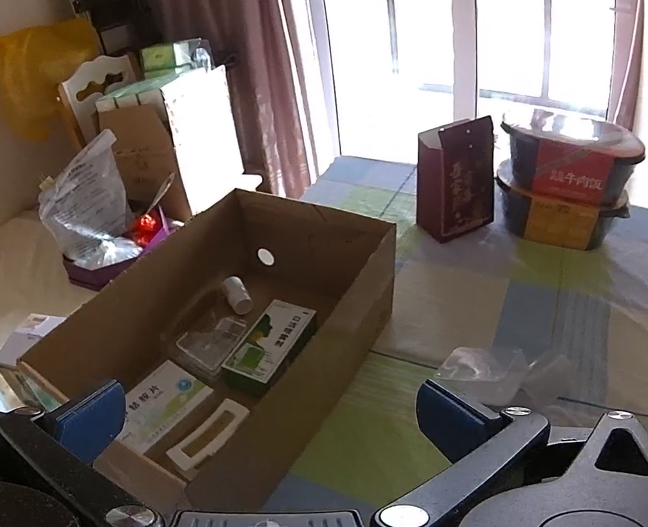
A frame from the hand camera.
How far is the point at [378, 114] from where the picture was taken? Report lengths in metres. A rough figure will do. Tell me briefly.
Roughly 2.2 m.
Compare the point at [151, 206] with the point at [440, 86]: which one is closer to the camera? Tell me briefly.
The point at [151, 206] sits closer.
Estimate the real-world distance between the point at [378, 114] and the point at [401, 452]. Report lengths in metres. A rough figure will do. Tell me briefly.
About 2.0 m, straight-line.
dist the point at [508, 356] to the point at [563, 191]? Report lengths in metres. A rough figure will do. Tell me briefly.
That's roughly 0.3 m.
